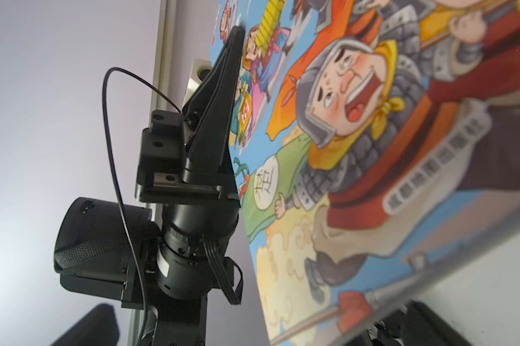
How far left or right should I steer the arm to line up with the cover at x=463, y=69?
Right by 4.1 centimetres

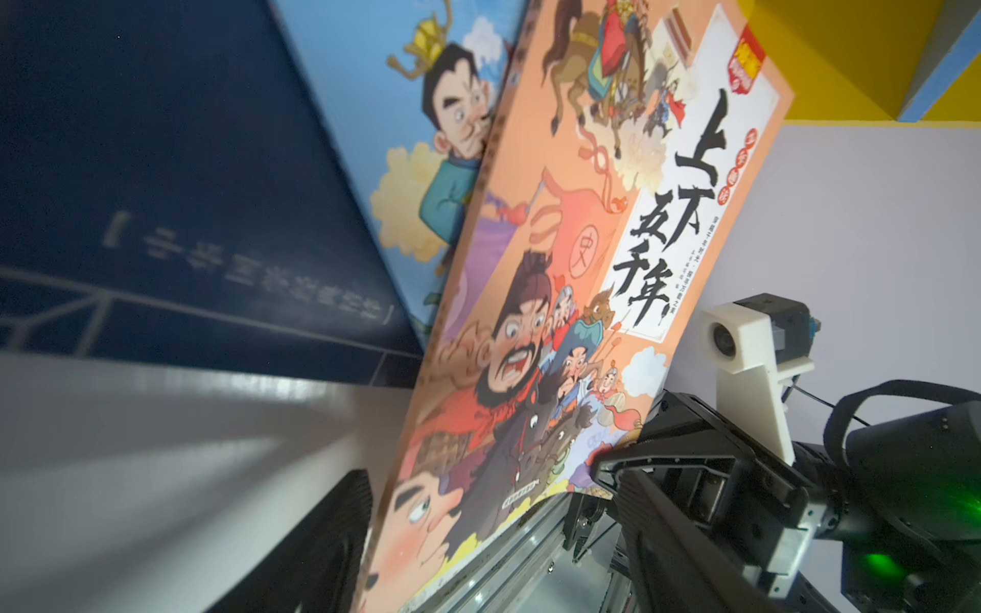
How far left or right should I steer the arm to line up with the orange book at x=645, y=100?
Right by 4.9 centimetres

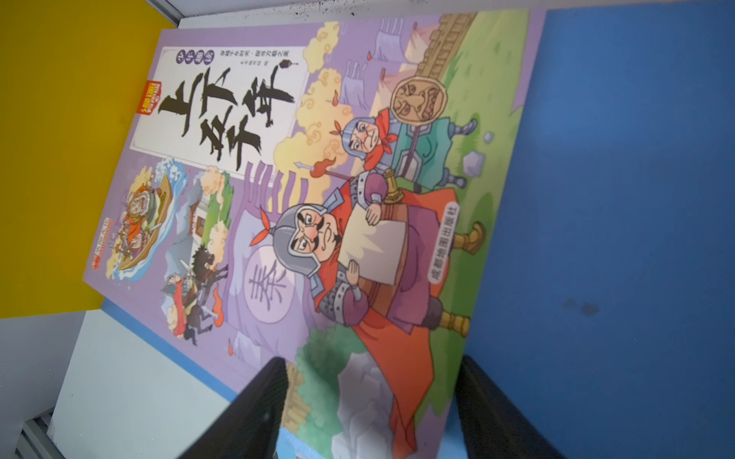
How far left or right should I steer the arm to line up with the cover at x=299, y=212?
Left by 3.2 centimetres

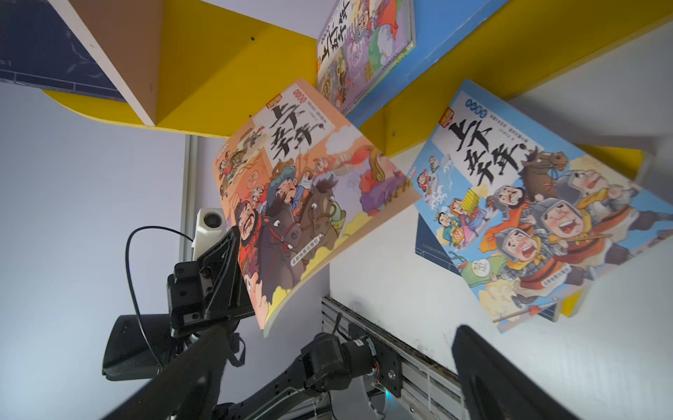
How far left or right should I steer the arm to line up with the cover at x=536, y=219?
Right by 19.3 centimetres

